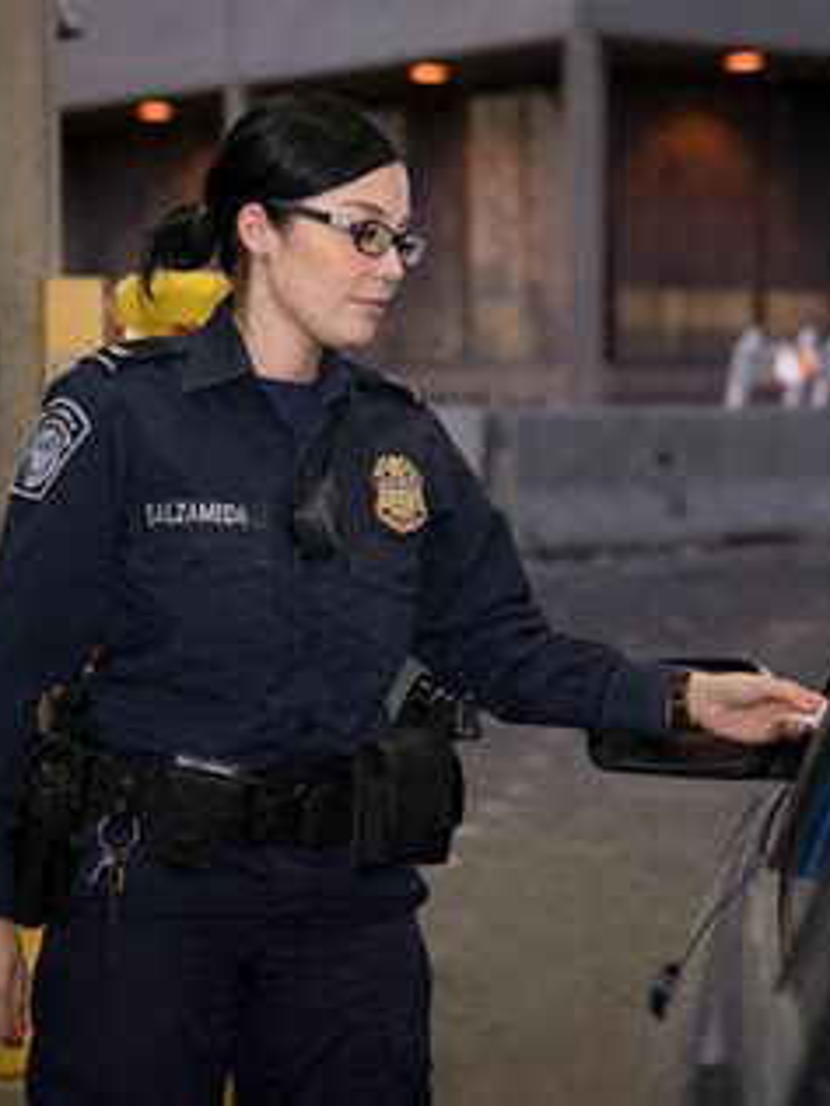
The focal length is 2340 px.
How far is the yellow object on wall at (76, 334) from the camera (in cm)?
573.0
